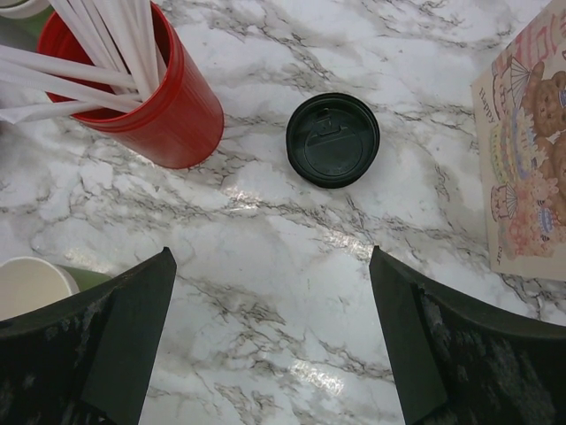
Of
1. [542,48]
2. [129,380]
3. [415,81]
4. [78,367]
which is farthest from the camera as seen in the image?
[415,81]

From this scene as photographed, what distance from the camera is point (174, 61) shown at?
0.251m

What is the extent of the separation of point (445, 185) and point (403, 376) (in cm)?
31.2

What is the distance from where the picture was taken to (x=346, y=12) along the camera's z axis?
1.325 feet

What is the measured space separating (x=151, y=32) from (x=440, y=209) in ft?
1.061

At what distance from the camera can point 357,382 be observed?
1.193ft

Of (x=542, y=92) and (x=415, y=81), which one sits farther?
(x=415, y=81)

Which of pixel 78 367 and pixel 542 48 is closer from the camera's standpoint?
pixel 78 367

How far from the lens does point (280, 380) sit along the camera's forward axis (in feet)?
1.209

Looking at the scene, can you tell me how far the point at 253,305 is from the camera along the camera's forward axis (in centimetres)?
37.8

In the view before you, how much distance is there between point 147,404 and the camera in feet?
1.228

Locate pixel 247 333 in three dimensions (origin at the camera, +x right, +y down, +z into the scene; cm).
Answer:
(-4.1, 12.9, 37.5)

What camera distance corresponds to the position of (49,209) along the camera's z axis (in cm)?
40.2

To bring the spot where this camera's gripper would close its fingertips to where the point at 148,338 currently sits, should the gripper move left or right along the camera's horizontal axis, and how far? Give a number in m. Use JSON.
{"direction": "left", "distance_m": 0.042}

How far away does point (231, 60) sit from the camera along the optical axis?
1.334 feet

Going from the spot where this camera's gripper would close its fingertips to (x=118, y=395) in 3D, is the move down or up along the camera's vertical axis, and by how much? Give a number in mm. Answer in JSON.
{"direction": "down", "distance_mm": 32}

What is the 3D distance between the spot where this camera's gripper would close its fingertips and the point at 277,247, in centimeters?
23.4

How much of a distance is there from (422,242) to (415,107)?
150mm

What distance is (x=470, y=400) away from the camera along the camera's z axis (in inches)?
2.80

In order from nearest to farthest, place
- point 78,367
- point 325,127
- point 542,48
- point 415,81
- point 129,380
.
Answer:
1. point 78,367
2. point 129,380
3. point 542,48
4. point 325,127
5. point 415,81

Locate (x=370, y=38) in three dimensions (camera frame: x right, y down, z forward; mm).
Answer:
(99, -203, 399)

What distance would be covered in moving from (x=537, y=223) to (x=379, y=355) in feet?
0.642

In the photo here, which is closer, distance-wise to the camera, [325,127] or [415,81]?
[325,127]

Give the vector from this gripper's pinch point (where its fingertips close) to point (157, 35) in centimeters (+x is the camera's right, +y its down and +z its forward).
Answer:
(-9.6, -16.3, 12.7)

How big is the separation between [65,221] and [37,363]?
392 millimetres

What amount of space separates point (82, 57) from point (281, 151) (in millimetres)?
205

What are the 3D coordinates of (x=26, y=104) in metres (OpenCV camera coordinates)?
(-0.314, -0.134, 0.417)
